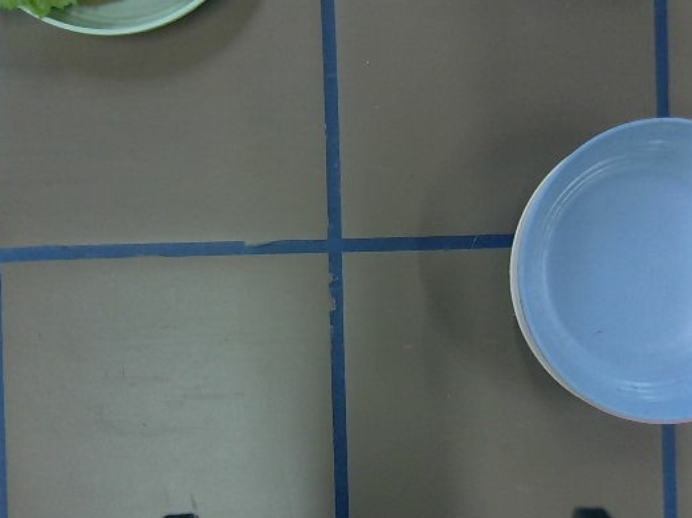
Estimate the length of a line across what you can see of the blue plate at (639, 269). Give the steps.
Actual size ≈ 20.0 cm
Edge pixels: (631, 122), (631, 419)
Size in pixels = 419 - 122 = 297 px
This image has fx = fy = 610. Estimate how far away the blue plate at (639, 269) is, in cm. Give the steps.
Distance = focal length · actual size / size in pixels = 610 · 20.0 / 297 = 41.1 cm
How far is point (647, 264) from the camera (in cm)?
44.4
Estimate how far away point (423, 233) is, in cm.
44.6
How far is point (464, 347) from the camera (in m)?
0.448
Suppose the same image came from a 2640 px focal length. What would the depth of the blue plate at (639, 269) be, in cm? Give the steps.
Distance = focal length · actual size / size in pixels = 2640 · 20.0 / 297 = 177.8 cm
